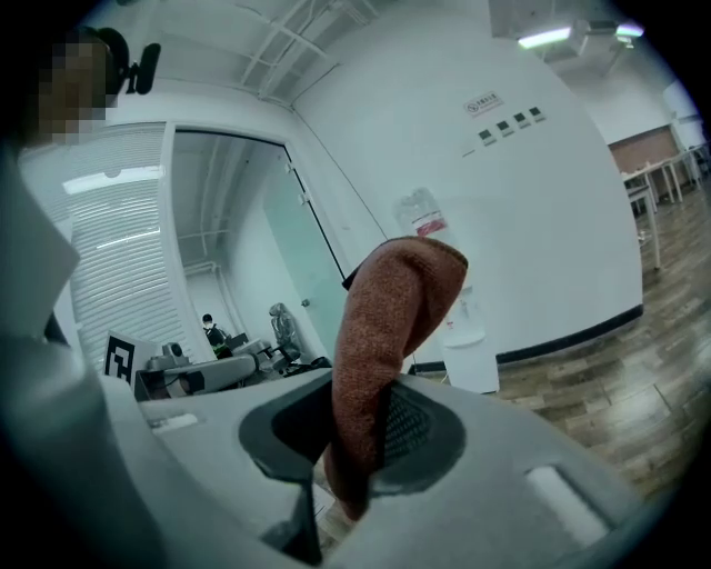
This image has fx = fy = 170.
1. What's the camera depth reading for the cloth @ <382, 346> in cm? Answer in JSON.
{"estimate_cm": 8}
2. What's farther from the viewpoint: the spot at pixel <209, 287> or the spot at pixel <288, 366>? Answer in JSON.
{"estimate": "spot at pixel <209, 287>"}
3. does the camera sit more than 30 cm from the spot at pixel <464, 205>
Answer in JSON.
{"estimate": true}
